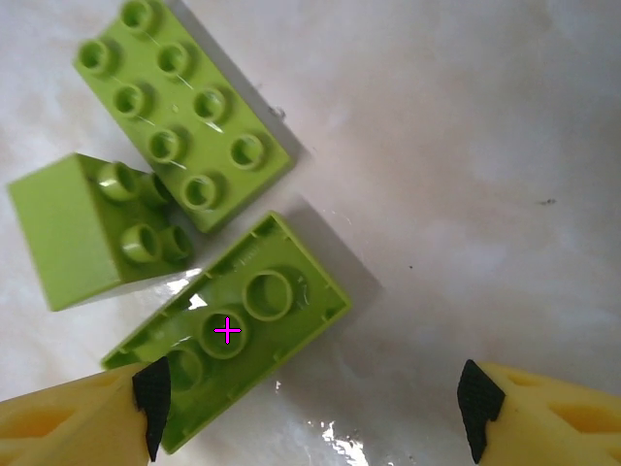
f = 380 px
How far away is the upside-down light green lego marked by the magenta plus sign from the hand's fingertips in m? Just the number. 0.028
